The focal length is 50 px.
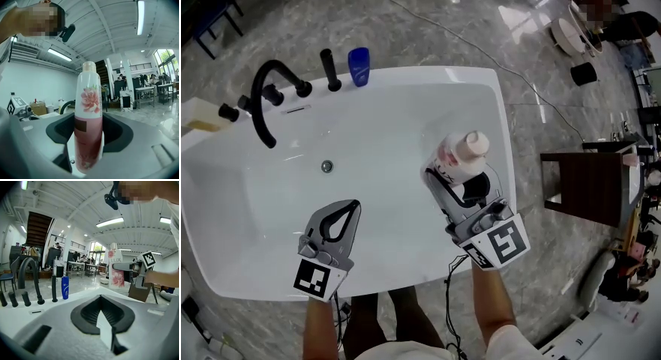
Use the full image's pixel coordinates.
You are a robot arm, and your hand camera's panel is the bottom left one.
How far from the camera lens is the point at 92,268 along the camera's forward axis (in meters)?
3.84

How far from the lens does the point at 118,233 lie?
2366mm

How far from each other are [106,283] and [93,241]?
4789 mm

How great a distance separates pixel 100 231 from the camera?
2.62m

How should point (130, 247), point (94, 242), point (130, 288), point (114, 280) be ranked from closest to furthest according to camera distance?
point (114, 280) < point (130, 288) < point (130, 247) < point (94, 242)

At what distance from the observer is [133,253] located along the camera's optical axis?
153.51 inches

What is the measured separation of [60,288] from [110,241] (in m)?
4.34

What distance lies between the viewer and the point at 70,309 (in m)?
0.31

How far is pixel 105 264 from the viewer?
4748 mm

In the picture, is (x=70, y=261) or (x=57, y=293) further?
(x=70, y=261)

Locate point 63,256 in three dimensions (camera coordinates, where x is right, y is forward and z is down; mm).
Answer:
(-1169, 2279, -643)

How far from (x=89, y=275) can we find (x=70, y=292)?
2355 millimetres

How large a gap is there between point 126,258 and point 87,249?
4.36 meters

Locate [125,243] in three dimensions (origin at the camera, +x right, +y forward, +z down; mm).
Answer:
(2674, 3186, -2080)

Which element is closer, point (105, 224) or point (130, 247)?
point (105, 224)

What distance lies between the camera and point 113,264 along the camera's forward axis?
0.21 m

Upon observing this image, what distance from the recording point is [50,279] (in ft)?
6.37

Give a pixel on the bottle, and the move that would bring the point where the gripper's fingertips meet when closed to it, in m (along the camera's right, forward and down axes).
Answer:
(116,271), offset (0.092, 0.100, -0.046)
